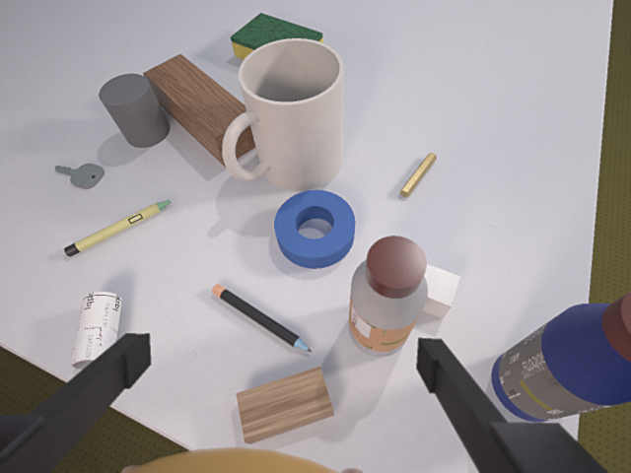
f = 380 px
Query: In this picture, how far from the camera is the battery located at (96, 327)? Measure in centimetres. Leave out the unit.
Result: 26.5
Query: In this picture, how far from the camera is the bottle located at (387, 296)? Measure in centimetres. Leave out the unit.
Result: 19.3
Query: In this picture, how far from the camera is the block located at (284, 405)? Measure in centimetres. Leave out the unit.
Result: 24.0
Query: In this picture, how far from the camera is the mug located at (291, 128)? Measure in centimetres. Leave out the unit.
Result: 28.6
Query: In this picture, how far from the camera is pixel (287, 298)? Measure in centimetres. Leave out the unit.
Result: 29.6
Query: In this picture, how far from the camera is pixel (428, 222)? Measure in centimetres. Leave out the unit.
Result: 32.6
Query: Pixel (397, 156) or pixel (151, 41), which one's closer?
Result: pixel (397, 156)
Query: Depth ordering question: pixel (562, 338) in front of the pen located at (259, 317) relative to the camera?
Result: Yes
